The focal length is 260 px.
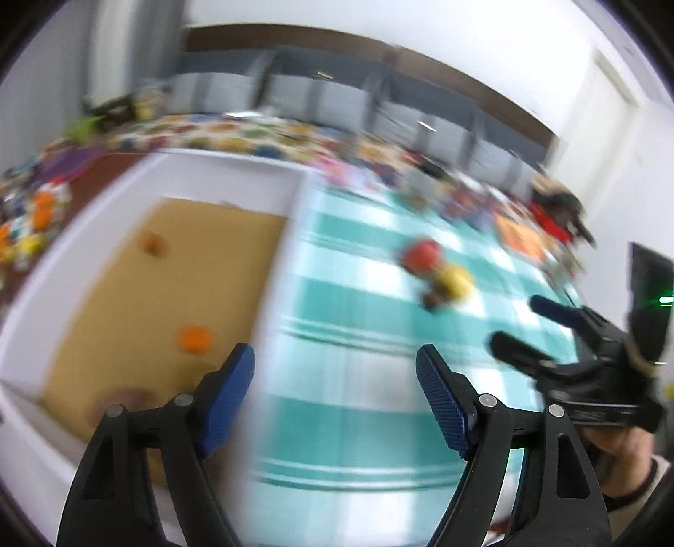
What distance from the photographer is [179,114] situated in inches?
41.03

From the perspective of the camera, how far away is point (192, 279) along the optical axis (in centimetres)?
32.3

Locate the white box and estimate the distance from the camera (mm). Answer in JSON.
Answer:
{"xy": [269, 180], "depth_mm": 407}

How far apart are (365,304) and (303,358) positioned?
0.409ft

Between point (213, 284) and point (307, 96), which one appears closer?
point (213, 284)

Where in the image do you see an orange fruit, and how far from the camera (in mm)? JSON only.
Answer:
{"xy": [194, 338], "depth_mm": 248}

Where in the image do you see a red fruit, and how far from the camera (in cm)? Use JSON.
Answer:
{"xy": [422, 253], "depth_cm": 40.6}

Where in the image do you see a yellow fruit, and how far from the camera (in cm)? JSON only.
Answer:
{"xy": [454, 280], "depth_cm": 38.0}

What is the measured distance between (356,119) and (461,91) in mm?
679

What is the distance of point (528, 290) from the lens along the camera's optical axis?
513mm

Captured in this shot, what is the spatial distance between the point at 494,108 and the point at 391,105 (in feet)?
2.301

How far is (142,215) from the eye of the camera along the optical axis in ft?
1.178

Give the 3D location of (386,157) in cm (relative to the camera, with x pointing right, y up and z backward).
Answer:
(22.9, 52.8, -103.8)

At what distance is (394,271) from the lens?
0.434 metres

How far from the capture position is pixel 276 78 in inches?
40.10

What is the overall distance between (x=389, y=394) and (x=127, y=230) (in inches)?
18.30

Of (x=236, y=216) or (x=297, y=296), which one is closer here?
(x=297, y=296)

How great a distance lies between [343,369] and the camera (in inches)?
11.73

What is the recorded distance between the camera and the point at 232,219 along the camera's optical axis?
0.421 m

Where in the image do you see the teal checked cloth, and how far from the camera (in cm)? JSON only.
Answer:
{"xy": [358, 428], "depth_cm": 25.1}

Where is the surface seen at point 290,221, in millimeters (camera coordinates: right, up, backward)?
(-77, 102, -451)

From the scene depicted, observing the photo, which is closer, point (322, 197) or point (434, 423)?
point (434, 423)
